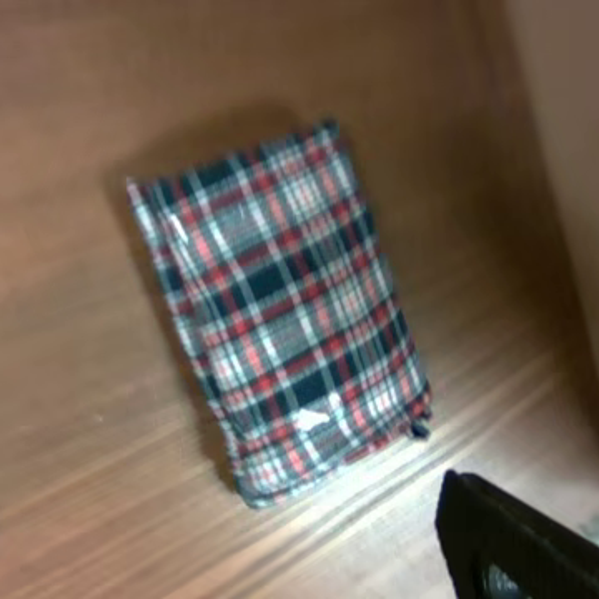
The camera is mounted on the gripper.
Does the plaid cloth stretch wider than 8 cm?
A: No
B: Yes
-> B
How far off is the plaid cloth from whoever took this picture?
A: 32.6 cm
B: 63.3 cm
-> A
wondering how long the plaid cloth is
A: 82.4 cm
B: 161.3 cm
C: 42.1 cm
D: 21.5 cm
-> D
